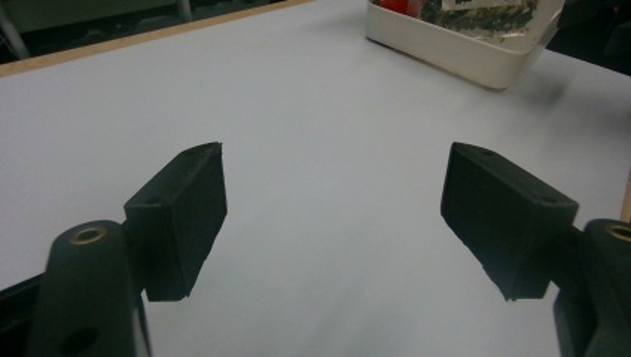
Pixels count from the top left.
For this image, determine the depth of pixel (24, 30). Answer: 1287 mm
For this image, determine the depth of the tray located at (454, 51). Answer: 394 mm
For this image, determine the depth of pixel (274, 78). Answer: 367 mm
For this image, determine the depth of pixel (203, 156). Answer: 93 mm
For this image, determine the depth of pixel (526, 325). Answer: 186 mm
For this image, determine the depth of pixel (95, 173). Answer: 238 mm
